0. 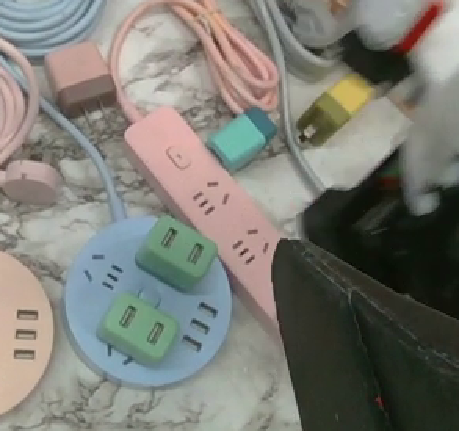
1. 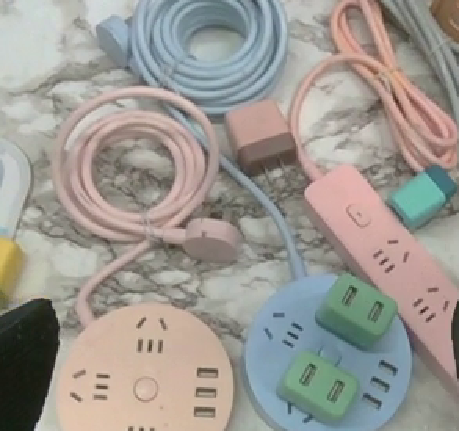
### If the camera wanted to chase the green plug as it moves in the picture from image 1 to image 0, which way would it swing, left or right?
Left.

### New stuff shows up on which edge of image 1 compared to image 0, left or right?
Left.

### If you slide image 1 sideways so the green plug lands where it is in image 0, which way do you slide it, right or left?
Left.

